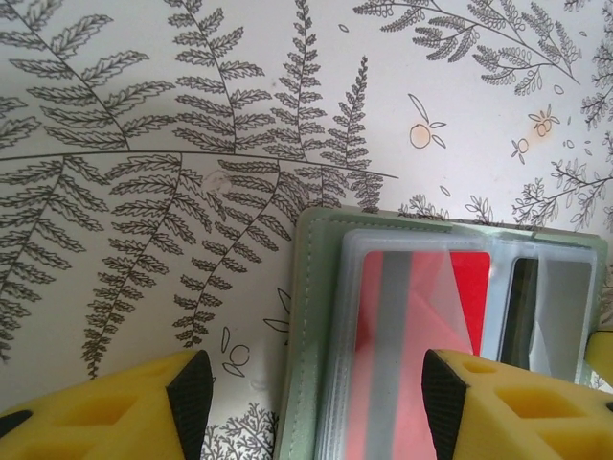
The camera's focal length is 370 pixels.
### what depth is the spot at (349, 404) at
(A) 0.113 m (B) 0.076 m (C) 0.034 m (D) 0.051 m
A

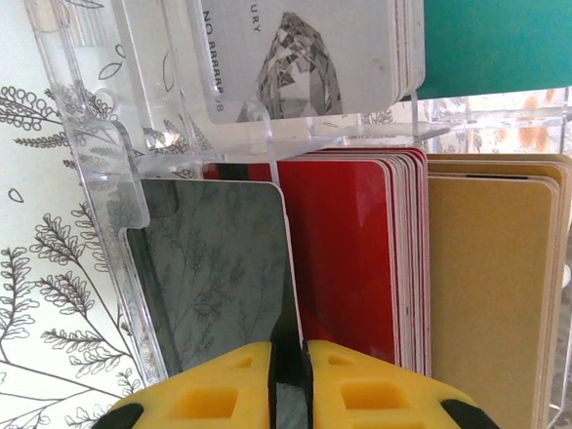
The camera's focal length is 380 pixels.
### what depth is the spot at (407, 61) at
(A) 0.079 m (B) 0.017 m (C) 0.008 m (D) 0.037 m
A

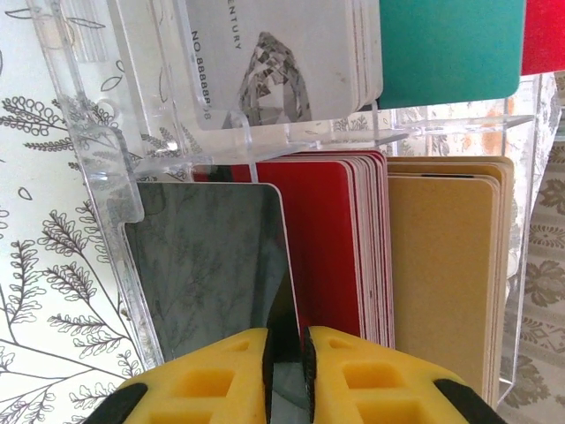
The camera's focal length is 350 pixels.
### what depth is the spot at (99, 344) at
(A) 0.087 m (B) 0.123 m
B

